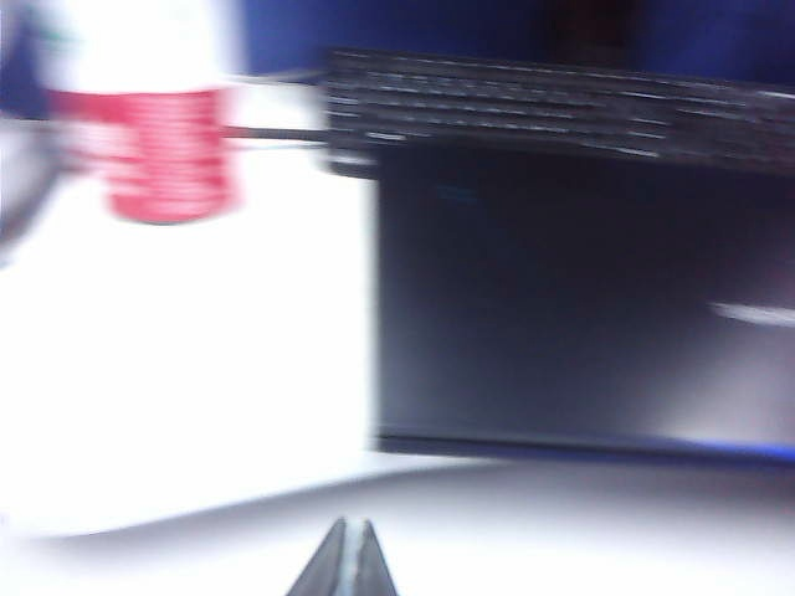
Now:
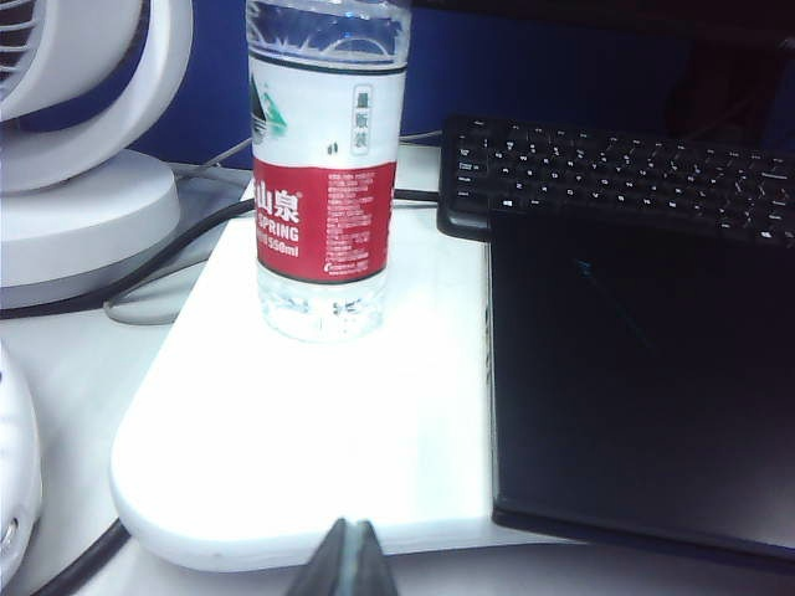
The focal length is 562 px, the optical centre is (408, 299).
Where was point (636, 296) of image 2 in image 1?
[523, 217]
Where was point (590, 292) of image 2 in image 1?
[477, 217]
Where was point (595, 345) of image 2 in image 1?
[480, 268]
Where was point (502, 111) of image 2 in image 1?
[390, 46]
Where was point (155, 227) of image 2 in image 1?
out of view
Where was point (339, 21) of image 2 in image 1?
out of view
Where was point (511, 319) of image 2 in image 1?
[393, 250]
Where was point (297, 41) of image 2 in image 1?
out of view
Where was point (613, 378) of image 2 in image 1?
[497, 298]
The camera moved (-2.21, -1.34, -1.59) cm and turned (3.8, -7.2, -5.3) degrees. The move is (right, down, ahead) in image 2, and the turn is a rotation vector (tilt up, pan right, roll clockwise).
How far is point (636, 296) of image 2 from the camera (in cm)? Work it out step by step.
Match in image 1: (523, 217)
Lens distortion: small
Without the rotation = (523, 217) rotated by (-3.8, 7.2, 5.3) degrees = (603, 267)
Disparity in x = 603 - 636 = -33 px
Pixels from centre = 603 - 408 = 195 px
Depth = (focal length * move right - pixels from centre * move ahead) / disparity = (562 * (-2.21) - 195 * (-1.59)) / (-33) = (-1242.02 - (-310.05)) / (-33) = -931.97 / (-33) = 28.2 cm
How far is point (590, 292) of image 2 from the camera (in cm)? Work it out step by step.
Match in image 1: (477, 217)
Lens distortion: small
Without the rotation = (477, 217) rotated by (-3.8, 7.2, 5.3) degrees = (555, 263)
Disparity in x = 555 - 590 = -35 px
Pixels from centre = 555 - 408 = 147 px
Depth = (focal length * move right - pixels from centre * move ahead) / disparity = (562 * (-2.21) - 147 * (-1.59)) / (-35) = (-1242.02 - (-233.73)) / (-35) = -1008.29 / (-35) = 28.8 cm
